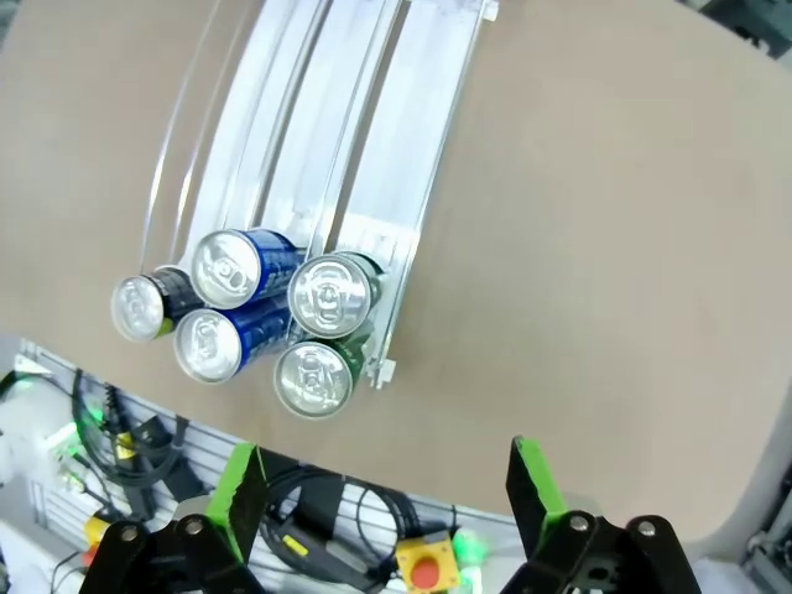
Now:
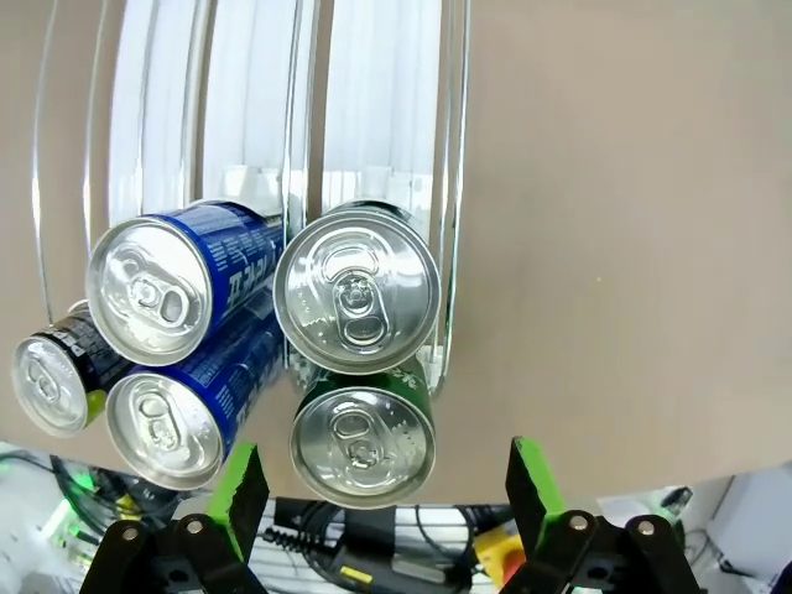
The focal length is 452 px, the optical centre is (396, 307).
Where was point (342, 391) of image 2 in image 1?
[310, 344]
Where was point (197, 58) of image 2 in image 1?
[278, 129]
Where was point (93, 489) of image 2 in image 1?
[101, 421]
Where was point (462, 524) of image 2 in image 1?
[393, 529]
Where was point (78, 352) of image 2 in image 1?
[165, 292]
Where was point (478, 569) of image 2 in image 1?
[396, 575]
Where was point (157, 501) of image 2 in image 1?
[152, 444]
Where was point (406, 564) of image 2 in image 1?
[338, 548]
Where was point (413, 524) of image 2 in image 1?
[353, 518]
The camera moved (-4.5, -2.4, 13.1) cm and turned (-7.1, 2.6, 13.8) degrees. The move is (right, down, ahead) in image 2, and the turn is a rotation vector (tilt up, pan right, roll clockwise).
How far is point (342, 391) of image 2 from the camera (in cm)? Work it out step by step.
Same point in image 1: (310, 344)
Lens distortion: small
Corrected for the turn = (310, 344) rotated by (7.1, -2.6, -13.8) degrees = (294, 311)
Parallax in y = 311 - 391 = -80 px
Pixels from centre = 311 - 307 = 4 px
Depth = (focal length * move down - pixels from centre * move ahead) / parallax = (452 * (-2.4) - 4 * 13.1) / (-80) = (-1084.8 - 52.4) / (-80) = -1137.2 / (-80) = 14.2 cm
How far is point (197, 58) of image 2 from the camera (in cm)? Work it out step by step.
Same point in image 1: (278, 129)
Lens distortion: too large to triangulate
Depth by eye: about 23.4 cm
